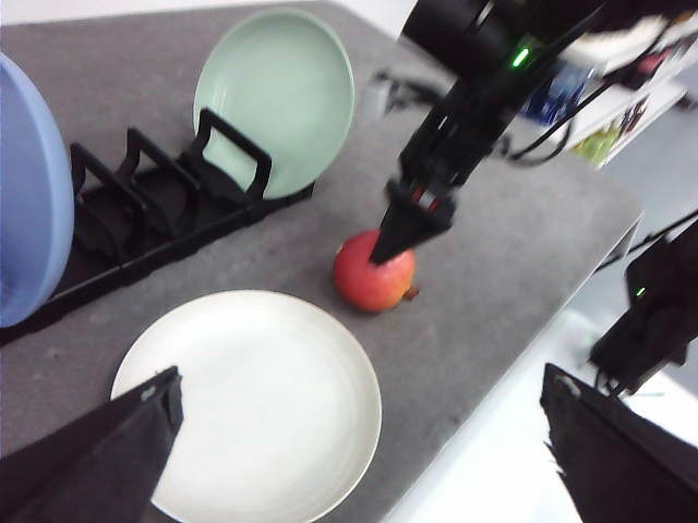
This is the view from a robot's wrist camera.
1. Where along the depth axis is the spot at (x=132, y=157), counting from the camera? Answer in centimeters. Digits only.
50.4
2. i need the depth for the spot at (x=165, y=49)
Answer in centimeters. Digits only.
77.9
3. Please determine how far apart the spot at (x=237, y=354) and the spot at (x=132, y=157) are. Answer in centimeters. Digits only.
23.6
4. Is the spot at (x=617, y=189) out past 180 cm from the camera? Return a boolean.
False
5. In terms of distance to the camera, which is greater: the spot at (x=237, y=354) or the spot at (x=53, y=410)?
spot at (x=237, y=354)
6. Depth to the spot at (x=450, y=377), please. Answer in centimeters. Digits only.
48.2
